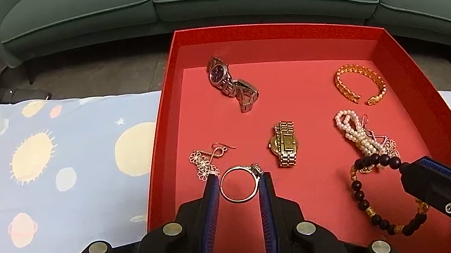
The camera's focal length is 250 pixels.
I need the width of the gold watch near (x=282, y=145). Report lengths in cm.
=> 2.2 centimeters.
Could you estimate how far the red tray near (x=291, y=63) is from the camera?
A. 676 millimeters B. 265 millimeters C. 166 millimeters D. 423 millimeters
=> B.
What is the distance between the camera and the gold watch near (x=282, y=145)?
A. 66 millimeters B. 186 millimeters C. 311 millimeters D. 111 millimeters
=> B.
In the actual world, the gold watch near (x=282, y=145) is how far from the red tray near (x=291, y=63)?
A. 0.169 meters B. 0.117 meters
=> B.
